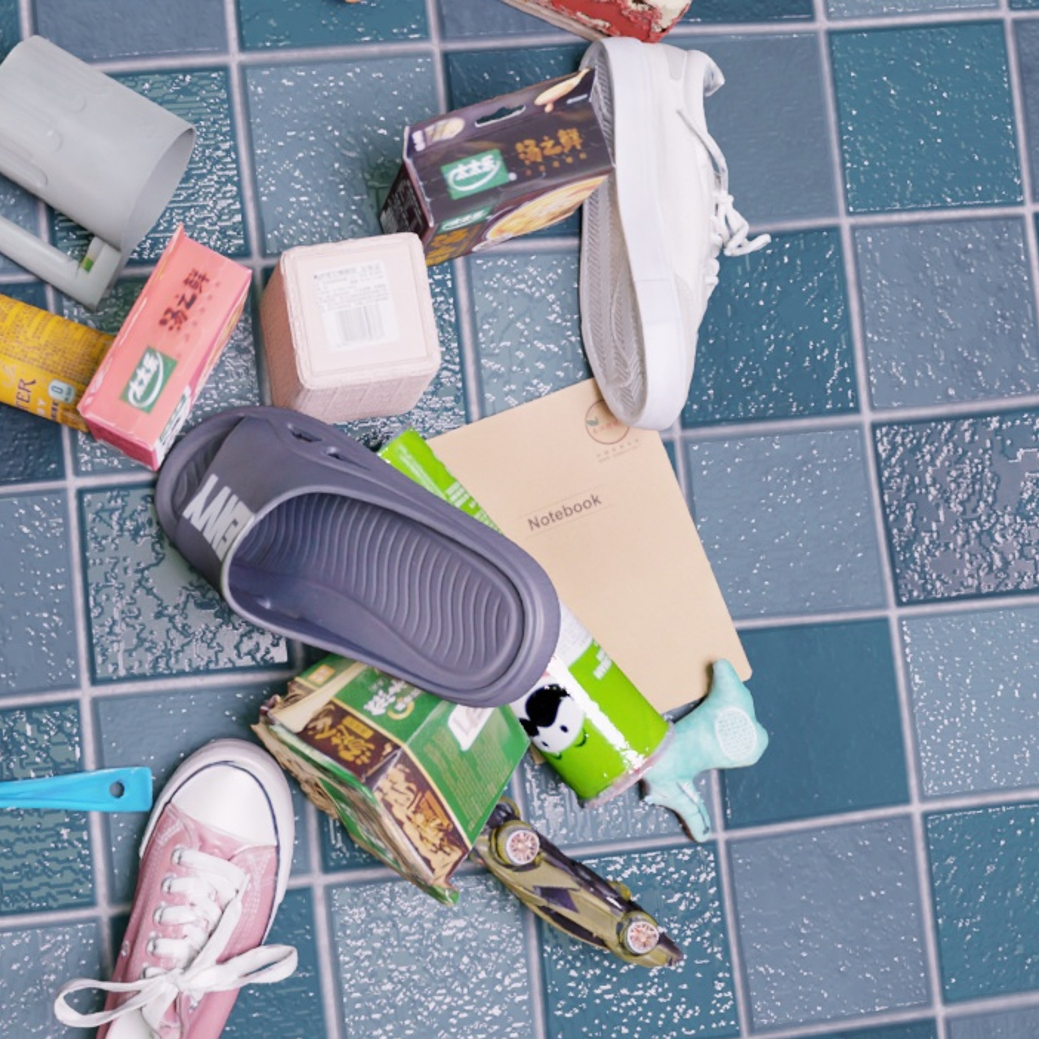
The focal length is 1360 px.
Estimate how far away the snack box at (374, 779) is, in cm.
75.0
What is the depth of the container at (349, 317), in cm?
77.2
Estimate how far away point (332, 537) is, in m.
0.670
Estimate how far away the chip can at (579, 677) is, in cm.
78.2
